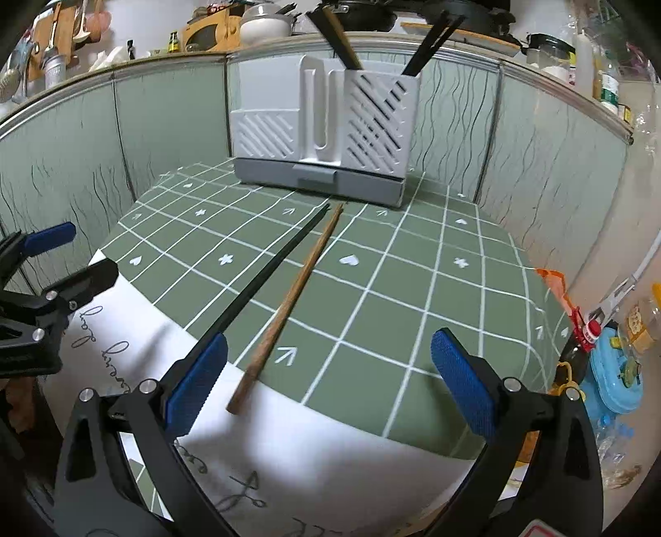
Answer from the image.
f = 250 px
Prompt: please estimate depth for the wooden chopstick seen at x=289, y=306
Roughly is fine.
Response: 18 centimeters

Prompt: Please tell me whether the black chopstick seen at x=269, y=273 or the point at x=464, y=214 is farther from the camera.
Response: the point at x=464, y=214

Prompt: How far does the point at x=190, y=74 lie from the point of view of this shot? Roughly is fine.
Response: 59 centimeters

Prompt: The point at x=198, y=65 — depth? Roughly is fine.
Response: 59 centimeters

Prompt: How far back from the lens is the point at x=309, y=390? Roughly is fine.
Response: 13 centimeters

